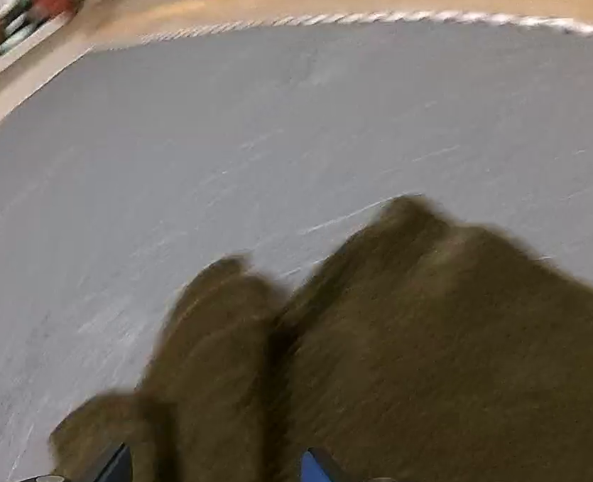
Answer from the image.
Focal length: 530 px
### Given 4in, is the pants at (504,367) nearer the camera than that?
No

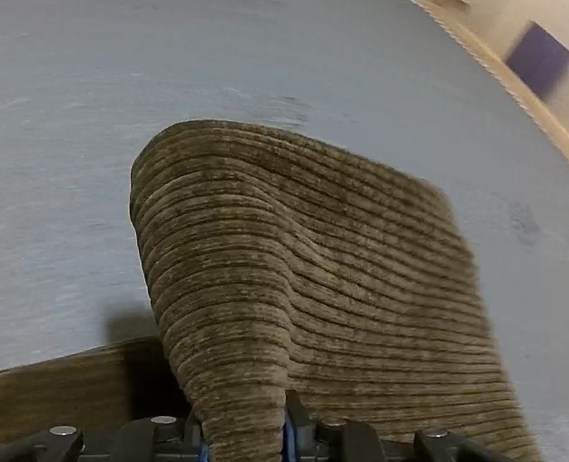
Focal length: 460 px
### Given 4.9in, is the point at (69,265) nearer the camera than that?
No

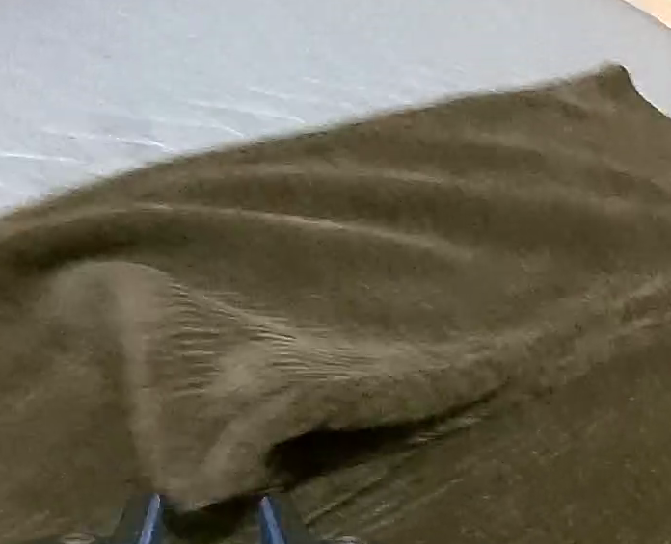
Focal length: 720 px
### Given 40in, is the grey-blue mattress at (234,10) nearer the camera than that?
Yes

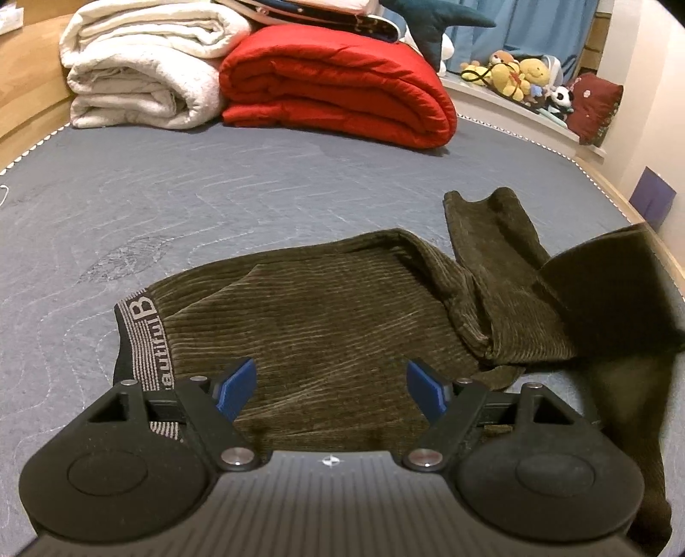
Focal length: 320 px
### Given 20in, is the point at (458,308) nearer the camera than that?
Yes

